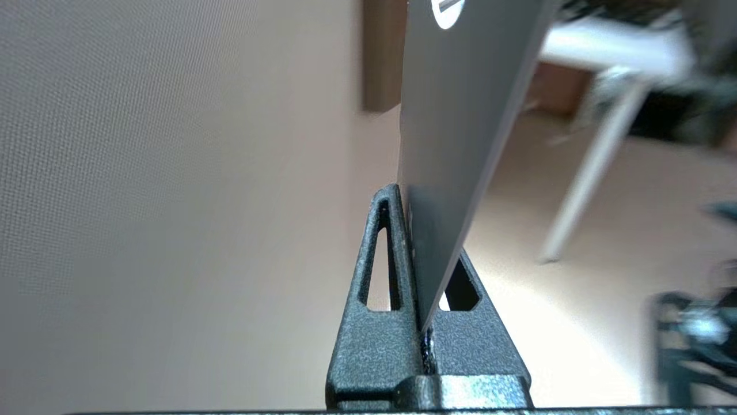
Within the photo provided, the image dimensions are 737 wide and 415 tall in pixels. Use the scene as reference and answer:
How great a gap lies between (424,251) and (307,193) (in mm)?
244

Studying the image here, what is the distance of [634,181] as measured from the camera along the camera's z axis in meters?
1.778

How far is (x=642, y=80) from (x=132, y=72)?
1.033 meters

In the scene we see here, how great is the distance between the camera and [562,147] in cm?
195.0

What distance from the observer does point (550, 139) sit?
6.569ft

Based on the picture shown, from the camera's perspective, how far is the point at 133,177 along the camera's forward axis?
0.188 meters

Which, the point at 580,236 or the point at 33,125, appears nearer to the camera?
the point at 33,125

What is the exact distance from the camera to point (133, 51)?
16.4cm

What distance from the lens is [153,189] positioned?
0.658 feet

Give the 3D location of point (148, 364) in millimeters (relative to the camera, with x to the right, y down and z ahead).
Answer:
(-152, 101, 250)

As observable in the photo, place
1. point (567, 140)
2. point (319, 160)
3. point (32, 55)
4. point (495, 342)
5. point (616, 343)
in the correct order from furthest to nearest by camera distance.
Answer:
point (567, 140) → point (616, 343) → point (319, 160) → point (32, 55) → point (495, 342)

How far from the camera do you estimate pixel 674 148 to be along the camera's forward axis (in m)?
2.012

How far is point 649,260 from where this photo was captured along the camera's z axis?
55.89 inches

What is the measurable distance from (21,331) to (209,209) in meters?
0.106

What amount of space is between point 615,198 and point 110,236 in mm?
1908

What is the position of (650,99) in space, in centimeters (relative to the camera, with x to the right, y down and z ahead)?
(149.4, -62.0, 203.1)

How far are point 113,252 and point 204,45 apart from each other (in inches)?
4.65

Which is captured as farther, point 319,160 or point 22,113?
point 319,160

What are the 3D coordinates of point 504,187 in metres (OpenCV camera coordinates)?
(0.582, -0.119, 1.680)

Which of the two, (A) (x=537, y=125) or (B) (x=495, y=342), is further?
(A) (x=537, y=125)

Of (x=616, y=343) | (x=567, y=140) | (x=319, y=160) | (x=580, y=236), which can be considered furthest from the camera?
(x=567, y=140)

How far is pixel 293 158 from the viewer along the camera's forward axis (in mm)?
288

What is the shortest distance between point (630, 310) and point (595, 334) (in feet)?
0.628
